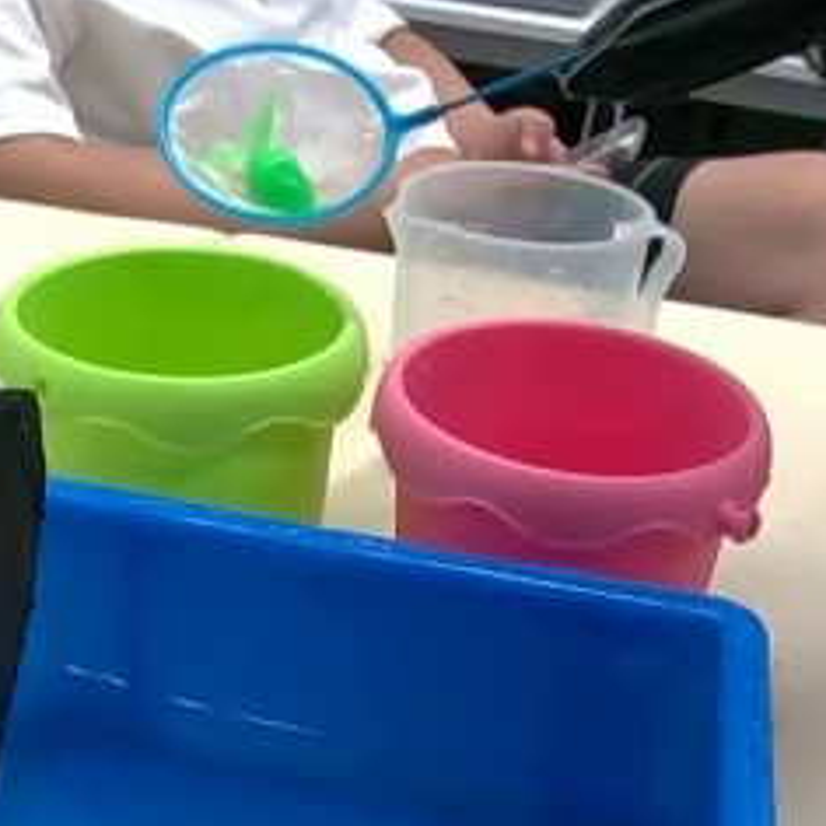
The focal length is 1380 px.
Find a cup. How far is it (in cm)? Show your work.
Location: (467, 267)
Edges: (401, 259), (676, 235)
Apparent size = √((676 - 401)² + (259 - 235)²) = 276 px
Actual size ≈ 9.1 cm
Depth = focal length · actual size / apparent size = 1380 · 9.1 / 276 = 45.5 cm
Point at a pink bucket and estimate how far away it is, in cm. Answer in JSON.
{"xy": [593, 446], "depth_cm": 43.4}
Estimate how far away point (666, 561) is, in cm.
35.8
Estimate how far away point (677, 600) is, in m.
0.316
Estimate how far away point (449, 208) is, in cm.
48.2
